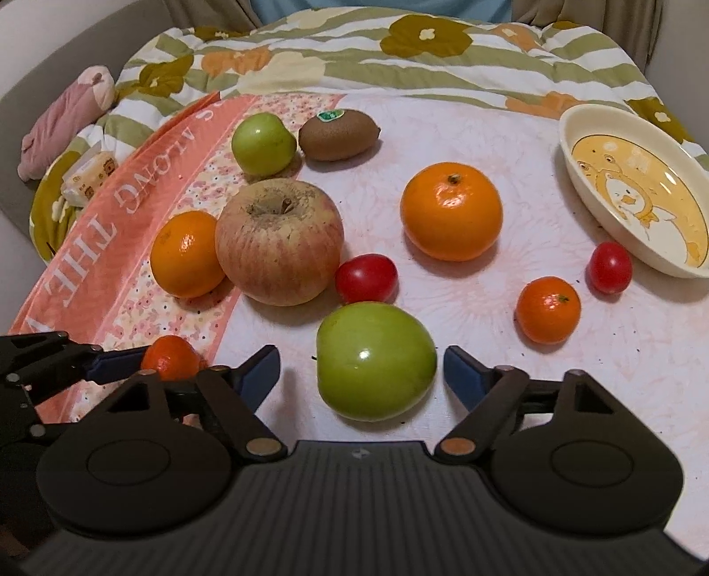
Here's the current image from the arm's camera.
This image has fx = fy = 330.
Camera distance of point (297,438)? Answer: 6in.
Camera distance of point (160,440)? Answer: 2in.
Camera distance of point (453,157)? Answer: 10in.
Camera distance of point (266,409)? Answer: 6in.
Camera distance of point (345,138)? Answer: 9in.
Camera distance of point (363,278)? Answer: 7in.
